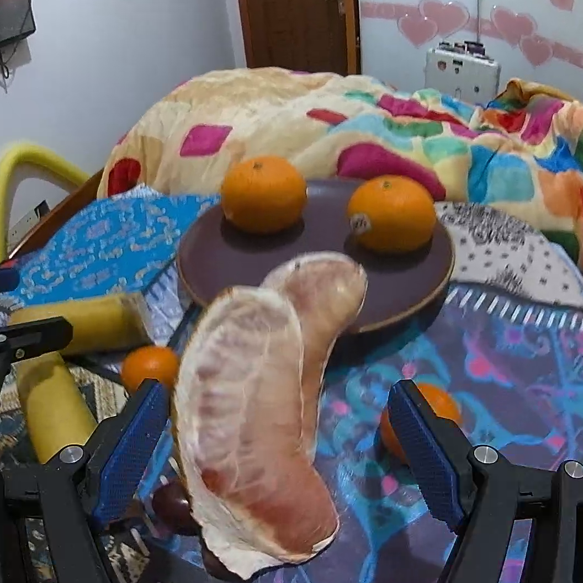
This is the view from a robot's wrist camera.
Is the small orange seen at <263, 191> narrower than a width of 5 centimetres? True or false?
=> false
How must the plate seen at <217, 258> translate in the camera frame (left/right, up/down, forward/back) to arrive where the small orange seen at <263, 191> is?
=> 3.4 centimetres right; 4.7 centimetres up; 1.4 centimetres back
